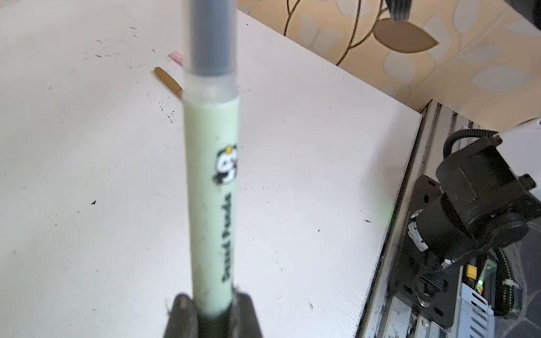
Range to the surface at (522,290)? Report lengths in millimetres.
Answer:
~489 millimetres.
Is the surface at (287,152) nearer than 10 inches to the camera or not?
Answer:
Nope.
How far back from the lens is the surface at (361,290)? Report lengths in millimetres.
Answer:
~420 millimetres.
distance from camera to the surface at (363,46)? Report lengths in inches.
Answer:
~27.5 inches.
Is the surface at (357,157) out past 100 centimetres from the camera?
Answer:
Nope.
